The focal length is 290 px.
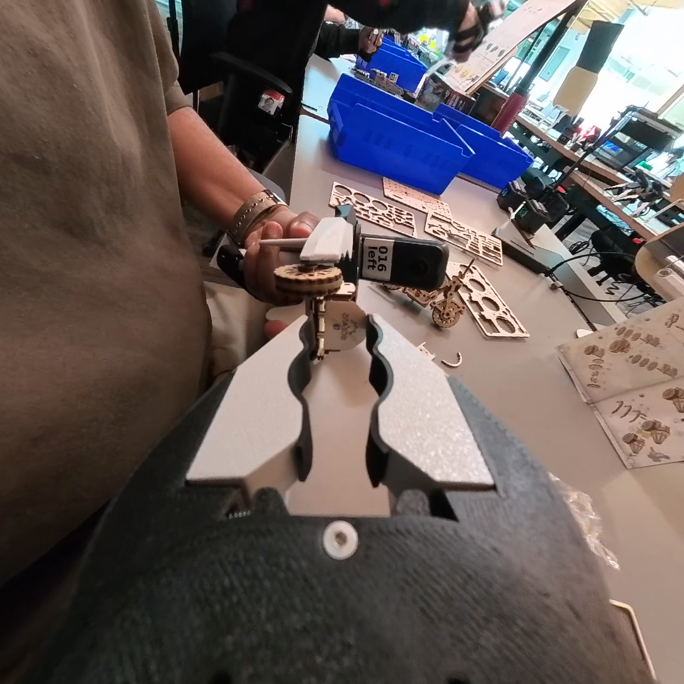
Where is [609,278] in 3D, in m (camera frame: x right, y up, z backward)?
(2.098, 0.497, -2.255)

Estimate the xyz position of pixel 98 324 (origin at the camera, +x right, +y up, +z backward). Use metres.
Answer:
(-0.128, 0.009, -0.151)

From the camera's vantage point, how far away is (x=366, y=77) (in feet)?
3.295

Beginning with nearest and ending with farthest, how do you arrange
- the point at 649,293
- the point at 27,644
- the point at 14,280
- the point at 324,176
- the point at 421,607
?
the point at 421,607 → the point at 14,280 → the point at 27,644 → the point at 324,176 → the point at 649,293

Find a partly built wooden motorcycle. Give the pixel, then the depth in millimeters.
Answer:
[444, 307], 374 millimeters

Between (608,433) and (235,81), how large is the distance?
49.61 inches

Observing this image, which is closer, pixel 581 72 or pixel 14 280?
pixel 14 280

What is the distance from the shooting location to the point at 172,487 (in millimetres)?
62

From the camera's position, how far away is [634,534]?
28.9 centimetres

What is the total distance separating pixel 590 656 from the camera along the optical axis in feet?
0.126

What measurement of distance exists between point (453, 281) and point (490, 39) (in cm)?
135.3

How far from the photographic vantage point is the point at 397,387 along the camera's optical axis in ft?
0.290

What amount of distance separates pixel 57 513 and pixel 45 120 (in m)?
0.171

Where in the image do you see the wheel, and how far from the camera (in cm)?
(307, 279), 13.4 cm

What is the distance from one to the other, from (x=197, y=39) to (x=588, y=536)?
1444mm

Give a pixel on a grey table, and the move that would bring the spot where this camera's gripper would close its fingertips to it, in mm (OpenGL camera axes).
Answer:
(514, 388), offset (218, -73, -209)

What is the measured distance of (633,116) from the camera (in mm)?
1598

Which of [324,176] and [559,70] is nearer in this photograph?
[324,176]

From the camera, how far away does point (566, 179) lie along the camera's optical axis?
2053mm

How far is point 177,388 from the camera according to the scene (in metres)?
0.207
